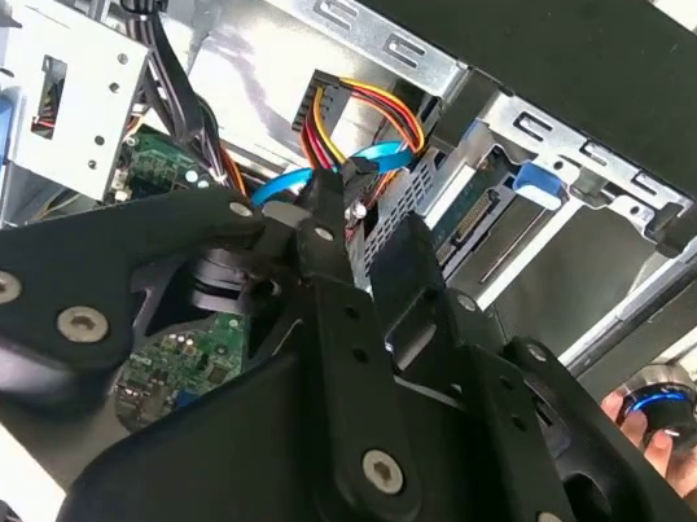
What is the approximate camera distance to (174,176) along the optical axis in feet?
1.104

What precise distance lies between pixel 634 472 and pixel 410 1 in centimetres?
11.8

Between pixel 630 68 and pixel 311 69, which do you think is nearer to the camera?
pixel 630 68

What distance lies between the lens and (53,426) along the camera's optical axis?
0.206ft

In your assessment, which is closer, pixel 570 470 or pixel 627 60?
pixel 570 470

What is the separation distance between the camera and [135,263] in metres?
0.081

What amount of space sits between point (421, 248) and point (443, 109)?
1.93 inches

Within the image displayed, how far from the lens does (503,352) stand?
0.116 metres

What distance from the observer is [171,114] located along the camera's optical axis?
0.212 m

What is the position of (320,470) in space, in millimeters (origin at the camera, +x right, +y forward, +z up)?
(-3, 64, -26)

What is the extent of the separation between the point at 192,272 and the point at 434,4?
0.094m

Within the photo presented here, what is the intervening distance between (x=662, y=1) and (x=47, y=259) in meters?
0.350

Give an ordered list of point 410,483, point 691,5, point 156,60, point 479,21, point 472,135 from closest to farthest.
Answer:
1. point 410,483
2. point 479,21
3. point 156,60
4. point 472,135
5. point 691,5

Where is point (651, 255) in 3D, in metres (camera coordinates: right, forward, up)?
(0.126, 0.218, 0.002)

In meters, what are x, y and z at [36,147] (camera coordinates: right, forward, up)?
(-0.107, 0.170, 0.039)

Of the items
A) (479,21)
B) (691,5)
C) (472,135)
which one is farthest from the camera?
(691,5)

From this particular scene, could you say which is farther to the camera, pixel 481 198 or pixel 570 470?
pixel 481 198

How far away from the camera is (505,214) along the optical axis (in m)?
0.195

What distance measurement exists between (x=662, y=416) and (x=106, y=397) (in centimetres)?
48.3

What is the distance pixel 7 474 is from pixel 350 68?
0.294 m

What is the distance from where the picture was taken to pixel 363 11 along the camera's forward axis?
0.452 ft

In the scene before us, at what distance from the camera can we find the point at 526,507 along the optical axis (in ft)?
0.228

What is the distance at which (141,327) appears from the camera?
0.296ft
